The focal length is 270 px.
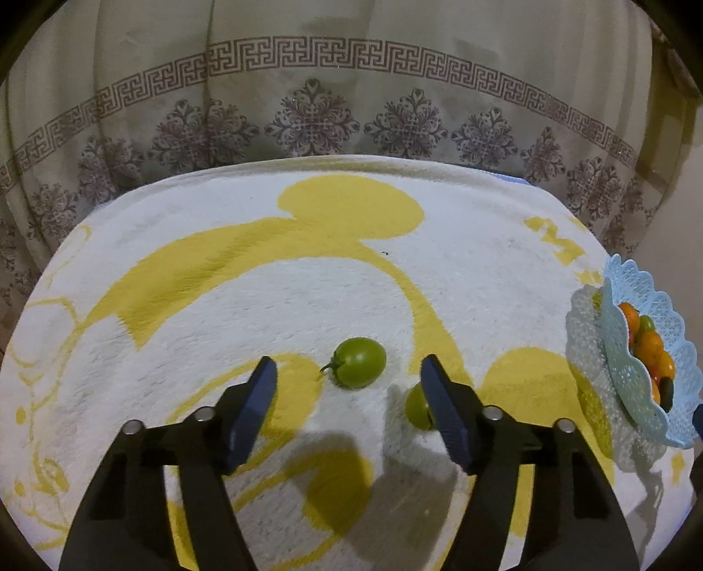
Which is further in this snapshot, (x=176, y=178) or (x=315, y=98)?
(x=315, y=98)

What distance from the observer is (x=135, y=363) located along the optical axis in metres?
0.135

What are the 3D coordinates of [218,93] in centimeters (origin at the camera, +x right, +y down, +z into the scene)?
(-17.5, -26.3, 26.0)

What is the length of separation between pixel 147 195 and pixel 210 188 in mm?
96

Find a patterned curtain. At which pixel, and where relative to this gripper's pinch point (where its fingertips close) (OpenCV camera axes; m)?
(352, 110), offset (0.005, -0.301, 0.208)

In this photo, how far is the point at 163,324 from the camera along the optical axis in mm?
157

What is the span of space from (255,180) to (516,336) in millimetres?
316

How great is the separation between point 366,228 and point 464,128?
1.039ft

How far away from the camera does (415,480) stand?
0.380 feet

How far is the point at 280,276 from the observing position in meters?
0.198

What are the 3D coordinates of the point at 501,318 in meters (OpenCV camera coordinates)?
(0.120, 0.023, 0.187)

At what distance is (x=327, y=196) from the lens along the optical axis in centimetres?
27.7

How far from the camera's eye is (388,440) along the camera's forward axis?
5.18 inches

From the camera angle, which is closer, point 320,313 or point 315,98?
point 320,313

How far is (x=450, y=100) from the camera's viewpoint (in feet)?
1.085

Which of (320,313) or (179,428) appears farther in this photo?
(320,313)

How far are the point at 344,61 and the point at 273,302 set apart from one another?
0.341 m

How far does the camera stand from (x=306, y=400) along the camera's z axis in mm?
144
